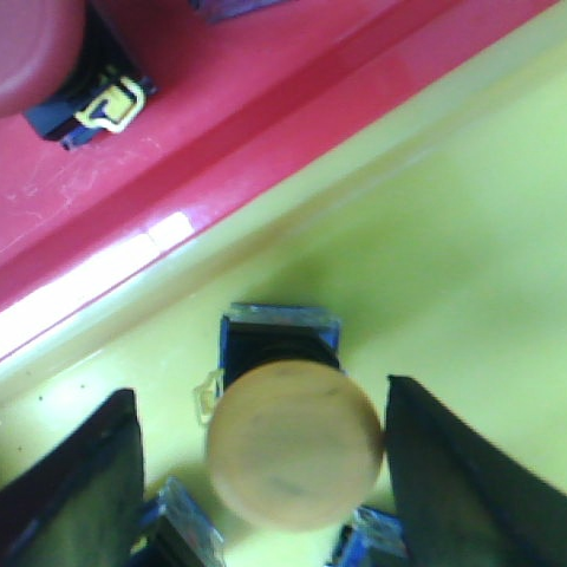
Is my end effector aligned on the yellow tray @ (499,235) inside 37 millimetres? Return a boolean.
False
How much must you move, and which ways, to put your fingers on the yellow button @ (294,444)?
Right 5 millimetres, then down 7 millimetres, then forward 4 millimetres.
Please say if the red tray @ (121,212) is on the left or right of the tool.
Left.
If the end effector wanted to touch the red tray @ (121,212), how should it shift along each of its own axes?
Left 43 millimetres, then up 27 millimetres, then forward 66 millimetres.
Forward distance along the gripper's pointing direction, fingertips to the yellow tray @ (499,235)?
~88 millimetres.
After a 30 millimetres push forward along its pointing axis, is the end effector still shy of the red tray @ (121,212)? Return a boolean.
True
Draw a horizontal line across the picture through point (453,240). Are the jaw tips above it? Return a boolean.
False.
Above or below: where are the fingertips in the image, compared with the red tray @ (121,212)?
Below.
